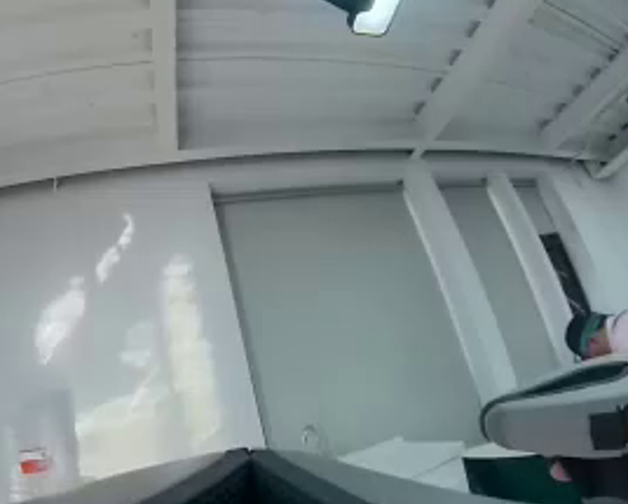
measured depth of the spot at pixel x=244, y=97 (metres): 2.12
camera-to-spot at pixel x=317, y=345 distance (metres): 2.15
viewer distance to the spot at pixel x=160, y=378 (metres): 1.64
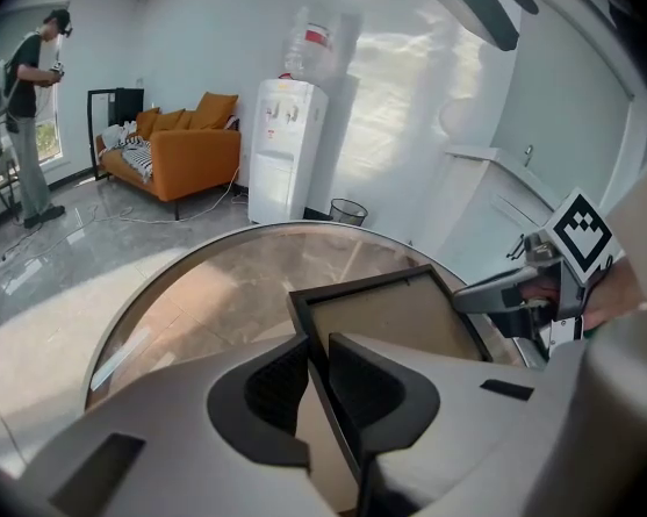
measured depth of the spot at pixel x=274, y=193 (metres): 0.97
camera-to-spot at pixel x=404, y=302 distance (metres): 0.15
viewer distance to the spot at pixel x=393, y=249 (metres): 0.40
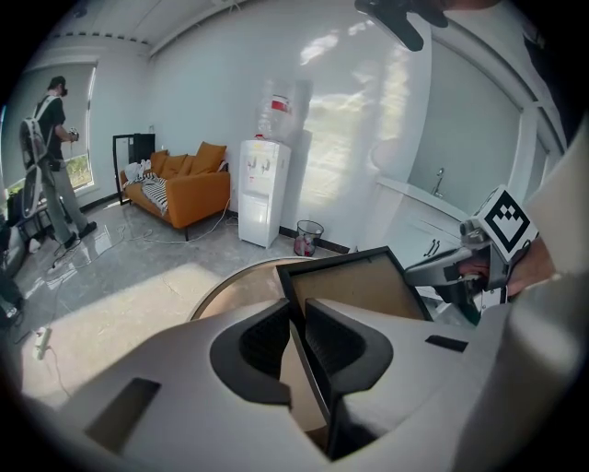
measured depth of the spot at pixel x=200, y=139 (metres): 1.31
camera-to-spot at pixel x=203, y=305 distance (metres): 0.29
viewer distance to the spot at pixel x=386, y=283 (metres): 0.15
